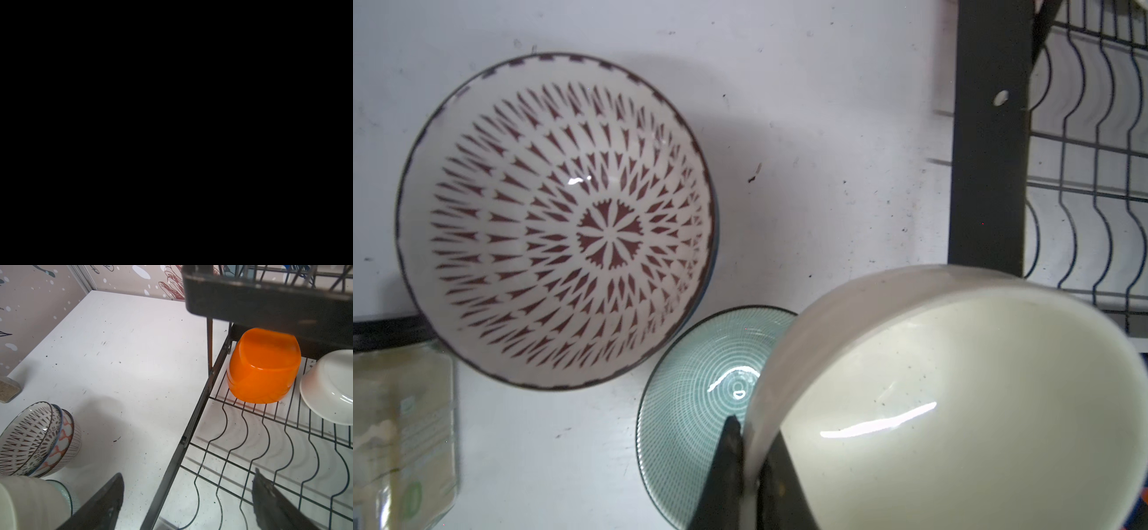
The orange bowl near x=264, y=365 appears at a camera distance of 8 inches.
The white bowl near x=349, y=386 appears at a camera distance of 7 inches.
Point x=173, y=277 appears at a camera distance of 18 inches.
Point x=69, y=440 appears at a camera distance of 10 inches.
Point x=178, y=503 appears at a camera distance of 10 inches.
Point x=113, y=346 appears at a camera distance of 17 inches.
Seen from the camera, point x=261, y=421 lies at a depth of 10 inches.
